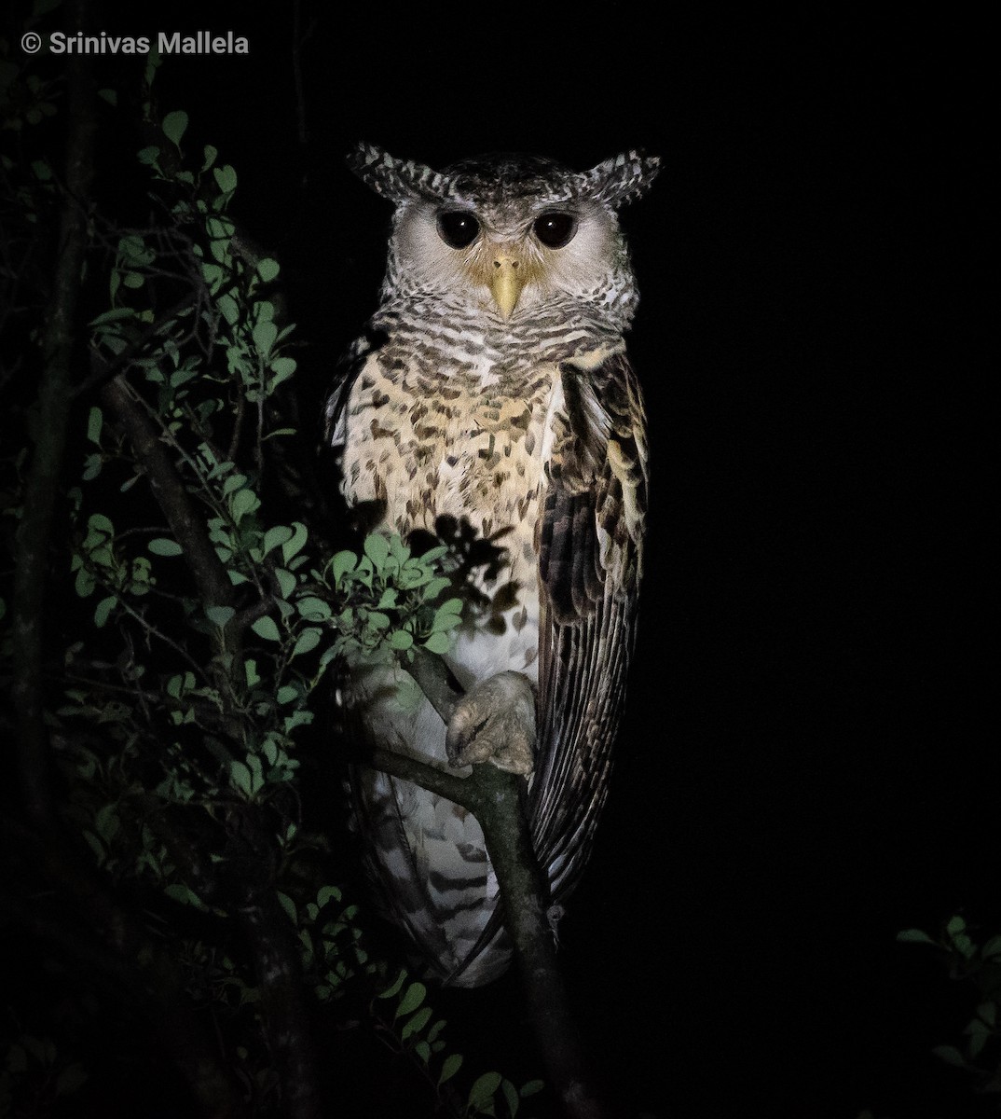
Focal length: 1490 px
In camera coordinates, the owl @ (x=514, y=487) has a depth of 0.922 m.
Between the spot at (x=397, y=506) and the spot at (x=146, y=826), the object deeper in the scene is the spot at (x=397, y=506).
The straight-line distance between the spot at (x=146, y=826) and the owl @ (x=514, y=487) is 0.324 m.
The vector from the spot at (x=397, y=506) to the spot at (x=427, y=341) has a length of 0.111 m.
The distance from the camera to the spot at (x=427, y=341) is 0.963 m.
Looking through the camera, the spot at (x=335, y=416) is about 0.989 m away.
